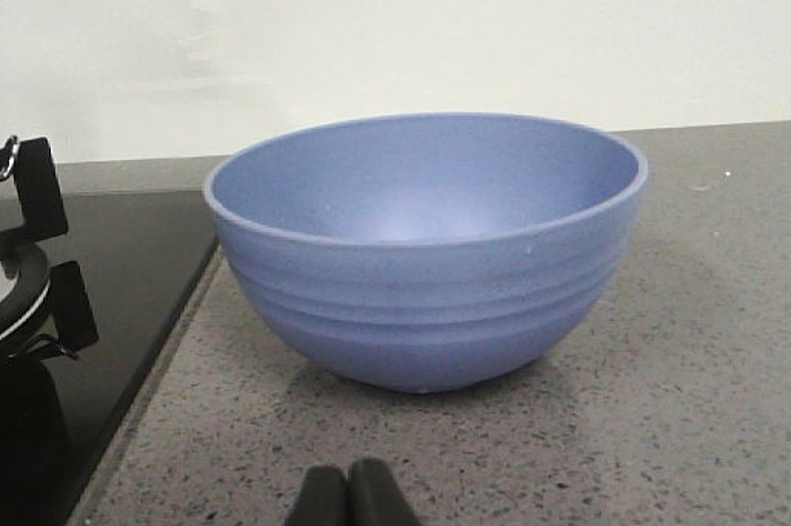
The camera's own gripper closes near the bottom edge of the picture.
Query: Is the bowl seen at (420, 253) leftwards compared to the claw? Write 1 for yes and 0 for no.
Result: 0
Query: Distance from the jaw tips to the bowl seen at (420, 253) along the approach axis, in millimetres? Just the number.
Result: 92
